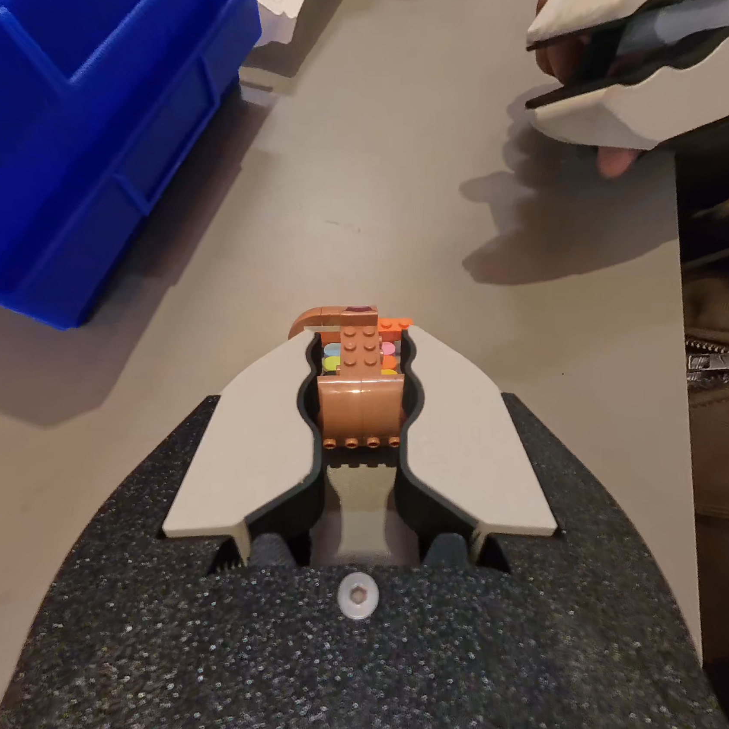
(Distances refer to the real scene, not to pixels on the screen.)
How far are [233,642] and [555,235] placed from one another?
0.738 feet

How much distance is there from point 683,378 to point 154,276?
0.270 m

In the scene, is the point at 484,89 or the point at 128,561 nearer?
the point at 128,561

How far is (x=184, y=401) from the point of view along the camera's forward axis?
157 mm

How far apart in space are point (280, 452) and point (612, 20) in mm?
150

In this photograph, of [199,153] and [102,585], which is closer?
[102,585]

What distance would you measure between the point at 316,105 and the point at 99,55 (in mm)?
139

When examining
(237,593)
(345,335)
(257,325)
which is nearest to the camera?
(237,593)

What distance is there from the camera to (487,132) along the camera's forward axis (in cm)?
22.1

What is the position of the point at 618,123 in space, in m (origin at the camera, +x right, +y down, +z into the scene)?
(0.086, -0.082, 0.118)

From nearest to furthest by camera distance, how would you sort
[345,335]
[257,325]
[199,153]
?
[345,335], [257,325], [199,153]

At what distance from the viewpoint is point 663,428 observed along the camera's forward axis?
16.6 centimetres

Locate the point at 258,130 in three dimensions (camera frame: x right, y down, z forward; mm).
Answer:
(-66, -144, 211)

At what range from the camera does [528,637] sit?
4.6 cm

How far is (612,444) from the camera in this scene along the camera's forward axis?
0.162 metres

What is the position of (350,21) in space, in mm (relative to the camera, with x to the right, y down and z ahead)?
(-12, -250, 249)

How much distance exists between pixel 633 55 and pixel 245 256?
19.8 centimetres

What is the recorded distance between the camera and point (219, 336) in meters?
0.168

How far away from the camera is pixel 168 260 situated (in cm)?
17.9

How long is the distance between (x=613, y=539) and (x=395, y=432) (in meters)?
0.076

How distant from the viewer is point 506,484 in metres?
0.070

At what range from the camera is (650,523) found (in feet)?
0.498

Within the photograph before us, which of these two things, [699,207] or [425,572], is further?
[699,207]
